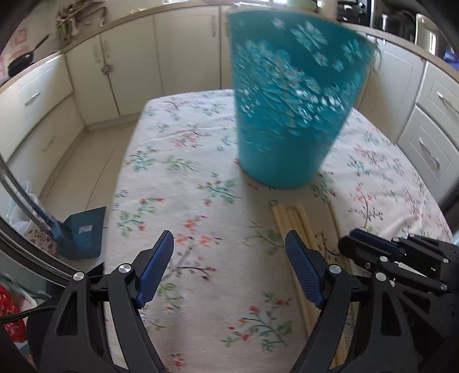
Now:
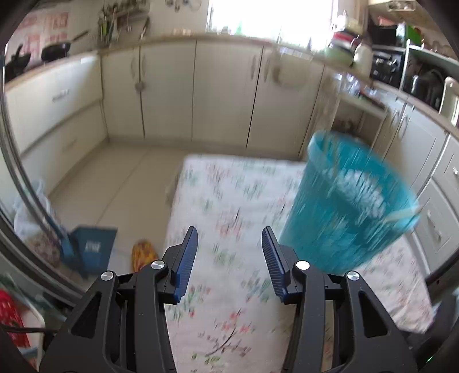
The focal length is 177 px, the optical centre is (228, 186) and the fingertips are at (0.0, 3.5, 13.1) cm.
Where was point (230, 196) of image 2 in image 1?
[187, 117]
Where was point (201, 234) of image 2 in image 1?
[156, 150]
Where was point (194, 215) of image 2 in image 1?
[149, 138]
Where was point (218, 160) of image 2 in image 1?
[177, 96]
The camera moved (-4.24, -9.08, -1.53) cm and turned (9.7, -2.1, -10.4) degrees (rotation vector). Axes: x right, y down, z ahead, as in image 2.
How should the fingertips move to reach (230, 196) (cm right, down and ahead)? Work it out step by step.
In image 1: (187, 117)
Lens distortion: too large to triangulate
Estimated depth ≈ 29.8 cm
Right of the camera = (x − centre x) × depth ÷ focal length = (230 − 228) × 29.8 ÷ 177 = 0.3 cm
Down from the camera = (y − centre y) × depth ÷ focal length = (196 − 186) × 29.8 ÷ 177 = 1.7 cm
From the fingertips = (right, down, depth) − fingertips = (0.3, 1.7, 29.8) − (0.0, 3.5, 13.1) = (0.3, -1.8, 16.7) cm
Between the fingers? no
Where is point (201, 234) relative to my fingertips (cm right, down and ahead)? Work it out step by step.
In image 1: (156, 150)
Lens distortion: too large to triangulate
Estimated depth ≈ 23.5 cm
Right of the camera ≈ -3.8 cm
Down from the camera ≈ 6.6 cm
From the fingertips = (right, down, depth) − fingertips = (-3.8, 6.6, 23.5) − (0.0, 3.5, 13.1) = (-3.8, 3.1, 10.4) cm
Between the fingers? no
